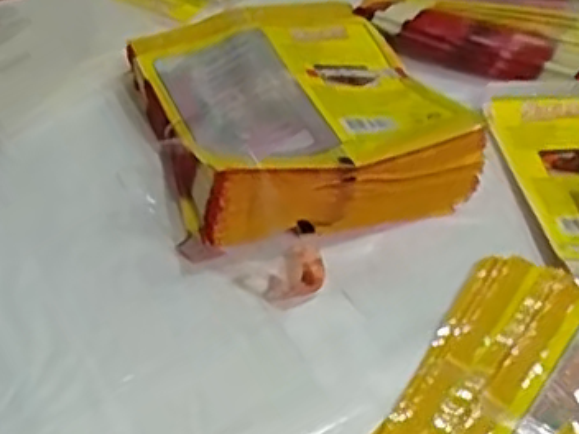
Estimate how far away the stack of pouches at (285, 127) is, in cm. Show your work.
Edges: (149, 125), (485, 127)
Real size ≈ 22.1 cm
Size in pixels = √((485 - 149)² + (127 - 125)²) = 336 px
Focal length ≈ 920 px
Distance from the camera = focal length × real size / size in pixels = 920 × 22.1 / 336 = 60.5 cm
